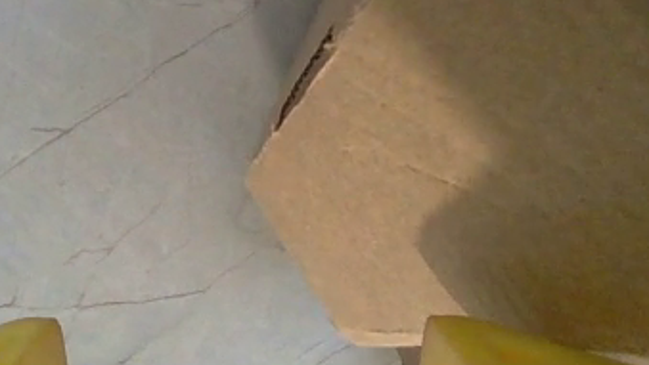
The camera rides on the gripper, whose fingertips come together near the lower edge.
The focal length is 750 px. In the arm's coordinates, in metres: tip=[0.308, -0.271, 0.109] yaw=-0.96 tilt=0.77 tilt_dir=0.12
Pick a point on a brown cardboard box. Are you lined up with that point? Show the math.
Brown cardboard box: at (544, 197)
Where the gripper would land if lowered straight down: (82, 301)
Error right in the picture ≈ 0.019 m
Error up in the picture ≈ 0.018 m
Picture right, in the arm's axes = (cos(yaw), sin(yaw)) = (cos(-0.96), sin(-0.96)) = (0.574, -0.819)
Picture up, in the arm's axes = (-sin(yaw), cos(yaw)) = (0.819, 0.574)
Move = error right × picture right + error up × picture up = 0.019 × (0.574, -0.819) + 0.018 × (0.819, 0.574) = (0.026, -0.005) m
Target = tip + move = (0.308, -0.271) + (0.026, -0.005) = (0.334, -0.276) m
Length of the move = √(0.026² + (-0.005)²) = 0.026 m
Lined up (within 0.02 m)? 0.026 ≥ 0.02, so no
